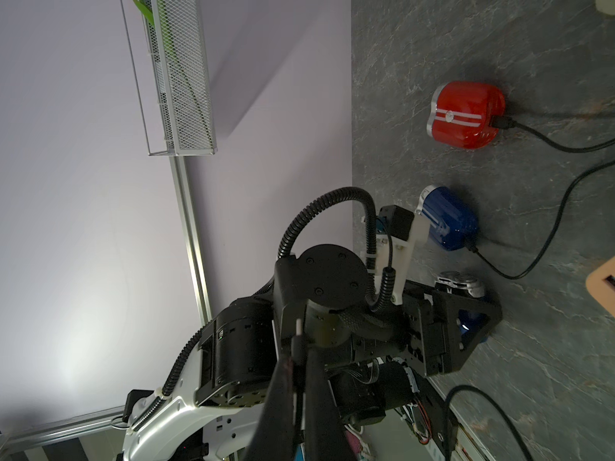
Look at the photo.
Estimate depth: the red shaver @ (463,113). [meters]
0.248
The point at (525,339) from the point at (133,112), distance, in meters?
0.697
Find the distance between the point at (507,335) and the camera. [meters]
0.275
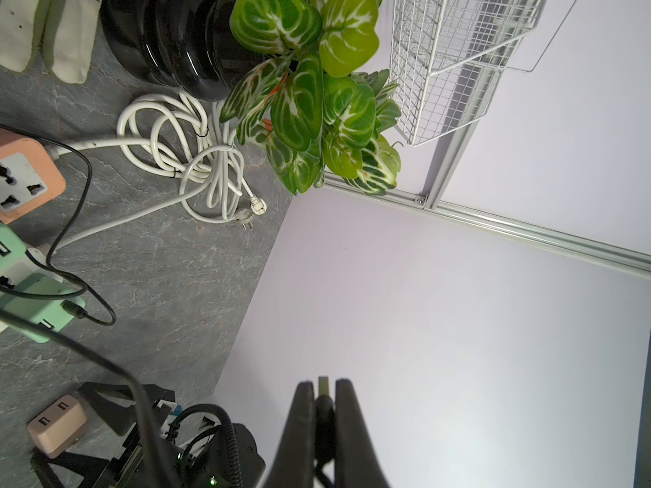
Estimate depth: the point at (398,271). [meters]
0.768
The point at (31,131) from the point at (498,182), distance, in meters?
0.760
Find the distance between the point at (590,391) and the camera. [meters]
0.647
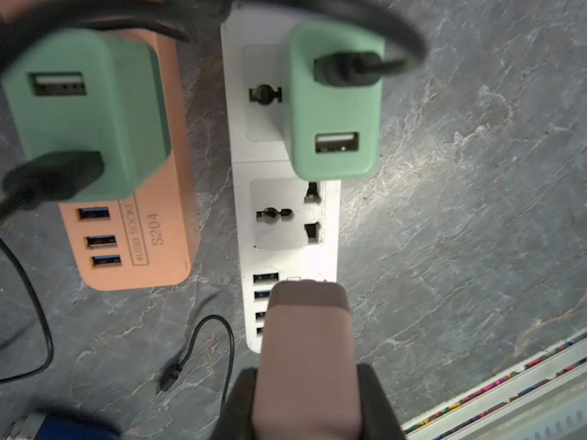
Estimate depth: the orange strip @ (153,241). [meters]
0.141
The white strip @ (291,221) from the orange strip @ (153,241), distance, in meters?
0.062
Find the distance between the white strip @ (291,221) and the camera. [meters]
0.146
